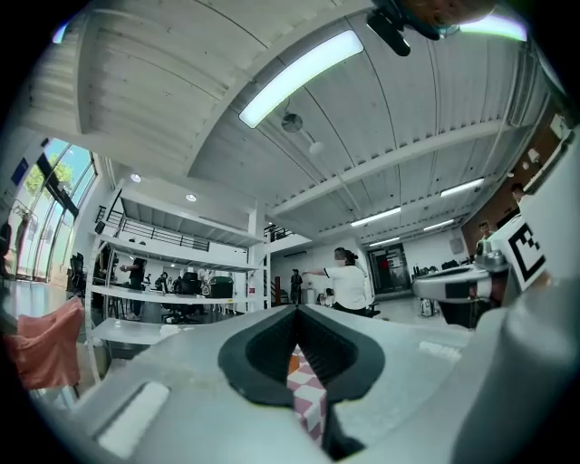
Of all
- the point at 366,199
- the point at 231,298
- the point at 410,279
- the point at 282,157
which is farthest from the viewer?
the point at 410,279

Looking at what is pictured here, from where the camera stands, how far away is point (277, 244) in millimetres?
5171

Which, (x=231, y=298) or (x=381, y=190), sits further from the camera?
(x=381, y=190)

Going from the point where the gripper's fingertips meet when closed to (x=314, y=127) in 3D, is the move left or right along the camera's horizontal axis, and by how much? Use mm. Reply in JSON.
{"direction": "right", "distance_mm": 247}

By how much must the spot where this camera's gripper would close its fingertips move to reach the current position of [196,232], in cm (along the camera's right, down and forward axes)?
(-130.0, -9.1, 148.5)

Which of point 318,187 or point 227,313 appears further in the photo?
point 227,313

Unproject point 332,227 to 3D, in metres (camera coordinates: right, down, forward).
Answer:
(1.188, -0.253, 4.103)

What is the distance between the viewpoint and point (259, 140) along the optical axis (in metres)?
1.495

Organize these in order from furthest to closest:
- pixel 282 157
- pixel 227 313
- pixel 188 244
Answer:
1. pixel 188 244
2. pixel 227 313
3. pixel 282 157

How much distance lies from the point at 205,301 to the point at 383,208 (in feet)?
13.191

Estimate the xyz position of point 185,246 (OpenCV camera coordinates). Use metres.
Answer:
(-5.176, 0.561, 5.542)

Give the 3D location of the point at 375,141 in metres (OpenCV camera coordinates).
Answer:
(1.127, -1.287, 1.496)

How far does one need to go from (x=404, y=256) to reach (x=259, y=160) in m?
6.642

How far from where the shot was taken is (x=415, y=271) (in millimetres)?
4578

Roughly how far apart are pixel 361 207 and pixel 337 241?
1.975 metres

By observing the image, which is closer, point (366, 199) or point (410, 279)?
point (366, 199)

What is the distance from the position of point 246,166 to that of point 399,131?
2237mm

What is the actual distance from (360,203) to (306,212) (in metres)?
1.278

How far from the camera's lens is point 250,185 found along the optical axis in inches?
89.80

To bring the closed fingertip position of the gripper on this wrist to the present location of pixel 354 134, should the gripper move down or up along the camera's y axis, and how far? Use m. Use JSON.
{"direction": "up", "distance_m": 1.347}

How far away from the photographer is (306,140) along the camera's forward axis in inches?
60.86

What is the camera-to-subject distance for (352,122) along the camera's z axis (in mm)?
1290

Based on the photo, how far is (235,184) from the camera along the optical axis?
221.6 cm

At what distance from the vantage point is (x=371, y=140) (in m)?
1.492

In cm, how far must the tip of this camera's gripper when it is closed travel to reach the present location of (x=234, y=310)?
460.5

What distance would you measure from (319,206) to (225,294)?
2.502 meters

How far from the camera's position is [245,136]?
142.2cm
